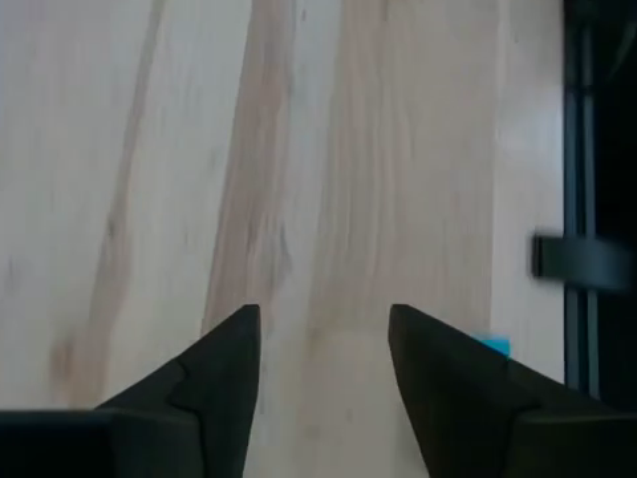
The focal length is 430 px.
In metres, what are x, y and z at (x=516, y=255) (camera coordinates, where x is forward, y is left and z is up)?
(0.232, -0.103, -0.009)

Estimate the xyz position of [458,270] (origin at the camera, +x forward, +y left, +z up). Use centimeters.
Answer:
(22.1, -6.9, -1.6)

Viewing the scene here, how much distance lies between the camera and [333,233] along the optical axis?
0.676ft

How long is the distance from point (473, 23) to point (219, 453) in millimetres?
263

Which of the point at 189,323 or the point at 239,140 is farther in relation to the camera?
the point at 239,140

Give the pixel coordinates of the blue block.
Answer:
(498, 345)

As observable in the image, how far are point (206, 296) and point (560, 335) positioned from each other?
0.182 metres

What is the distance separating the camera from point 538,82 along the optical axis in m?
0.257

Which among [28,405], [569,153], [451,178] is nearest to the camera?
[28,405]

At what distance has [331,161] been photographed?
0.697 ft

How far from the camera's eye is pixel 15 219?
0.168m

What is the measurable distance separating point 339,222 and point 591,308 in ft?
0.470

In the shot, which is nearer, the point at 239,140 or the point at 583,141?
the point at 239,140

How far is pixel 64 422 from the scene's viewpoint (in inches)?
1.32

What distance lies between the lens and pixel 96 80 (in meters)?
0.187

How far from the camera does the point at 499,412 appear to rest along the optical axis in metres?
0.063

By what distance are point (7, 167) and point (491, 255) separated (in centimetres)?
23.0

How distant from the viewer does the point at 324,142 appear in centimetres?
21.3
